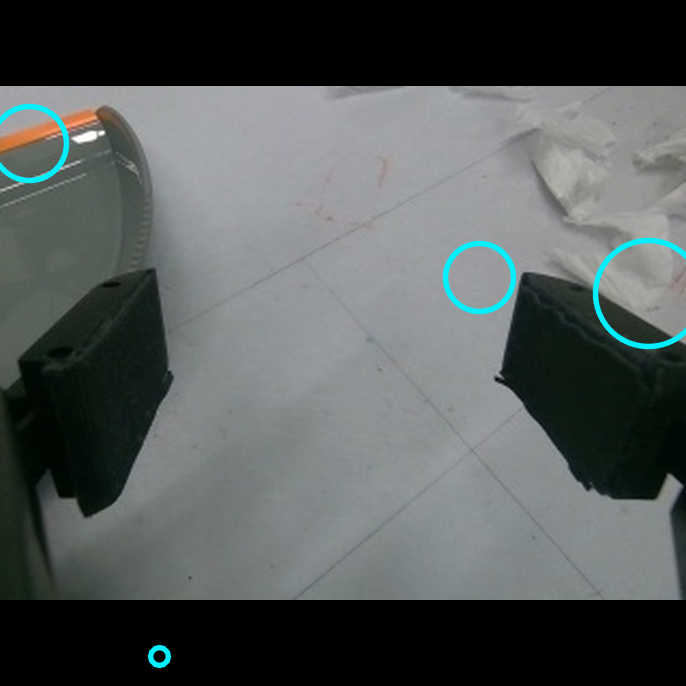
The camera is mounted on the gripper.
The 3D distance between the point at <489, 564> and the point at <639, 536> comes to 5 centimeters.
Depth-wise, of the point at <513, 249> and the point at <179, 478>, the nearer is the point at <179, 478>.
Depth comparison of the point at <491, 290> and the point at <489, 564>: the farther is the point at <491, 290>.
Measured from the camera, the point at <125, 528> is 13 centimeters away.
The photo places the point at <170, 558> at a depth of 12 centimeters.
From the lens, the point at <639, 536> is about 14 centimeters away.
